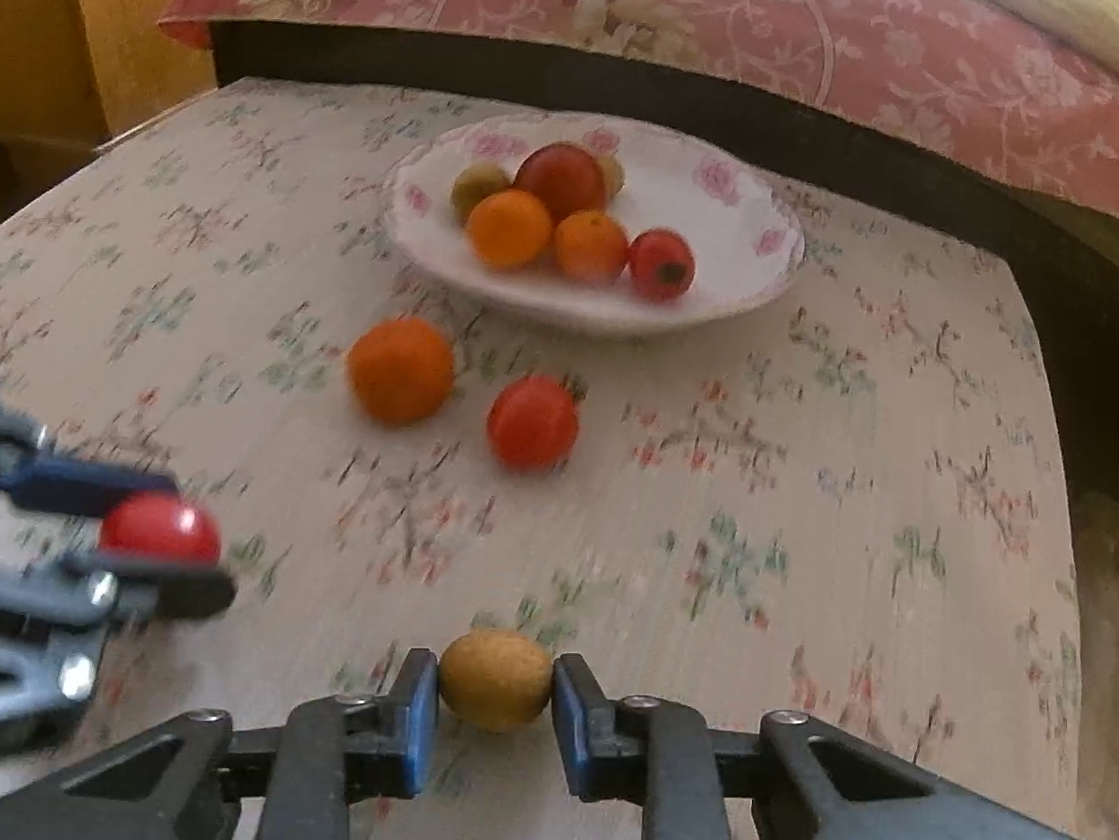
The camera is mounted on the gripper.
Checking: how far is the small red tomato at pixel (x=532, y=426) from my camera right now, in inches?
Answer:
Roughly 8 inches from the viewpoint.
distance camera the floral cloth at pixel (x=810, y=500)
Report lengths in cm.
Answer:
It's roughly 21 centimeters from the lens.
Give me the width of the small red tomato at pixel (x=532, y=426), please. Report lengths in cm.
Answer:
It measures about 3 centimeters.
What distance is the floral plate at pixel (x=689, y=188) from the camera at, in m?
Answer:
The floral plate at pixel (x=689, y=188) sits about 0.30 meters away.
